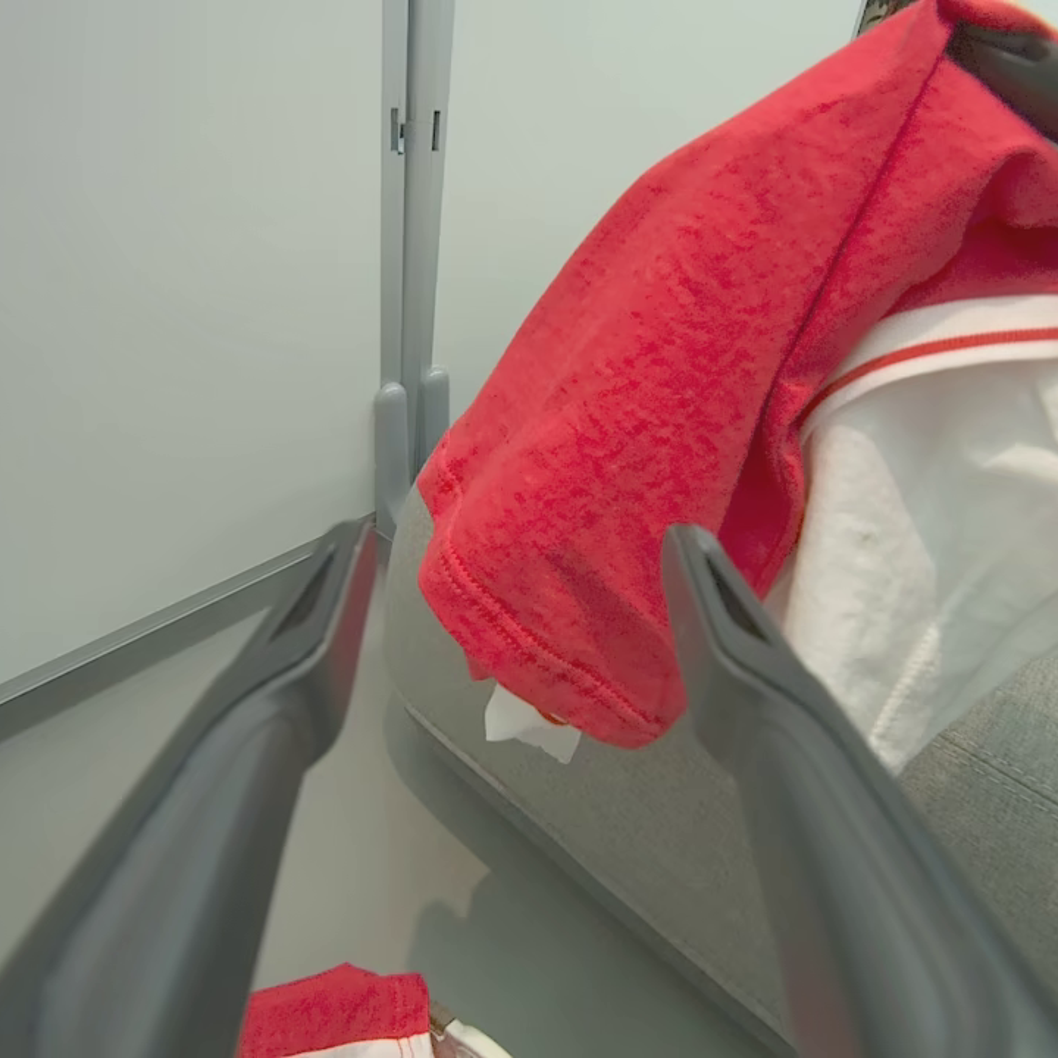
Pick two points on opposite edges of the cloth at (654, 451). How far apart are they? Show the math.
Actual span ≈ 19.1 cm
Opposite edges: (456, 639), (1012, 113)
Span in pixels = √((1012 − 456)² + (639 − 113)²) = 765 px
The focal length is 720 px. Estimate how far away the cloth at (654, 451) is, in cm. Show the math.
Distance from the camera = focal length × actual span / span in pixels = 720 × 19.1 / 765 = 18.0 cm
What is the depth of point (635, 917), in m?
0.47
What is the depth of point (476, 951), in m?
0.53
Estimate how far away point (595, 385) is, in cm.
19.2
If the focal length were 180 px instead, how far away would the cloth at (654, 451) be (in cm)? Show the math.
Distance from the camera = focal length × actual span / span in pixels = 180 × 19.1 / 765 = 4.5 cm
